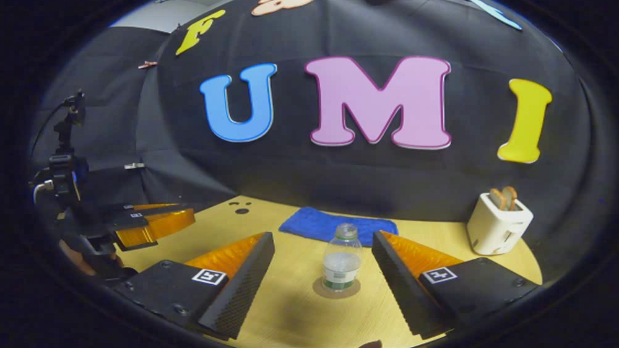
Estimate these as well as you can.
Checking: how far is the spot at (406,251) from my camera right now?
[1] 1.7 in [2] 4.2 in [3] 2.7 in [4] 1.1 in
2
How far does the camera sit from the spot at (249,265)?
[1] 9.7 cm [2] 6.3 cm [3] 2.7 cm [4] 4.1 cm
1
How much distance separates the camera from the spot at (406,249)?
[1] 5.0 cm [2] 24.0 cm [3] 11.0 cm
3
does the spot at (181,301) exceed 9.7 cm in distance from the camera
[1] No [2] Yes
1
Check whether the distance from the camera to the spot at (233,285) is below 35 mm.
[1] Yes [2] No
2
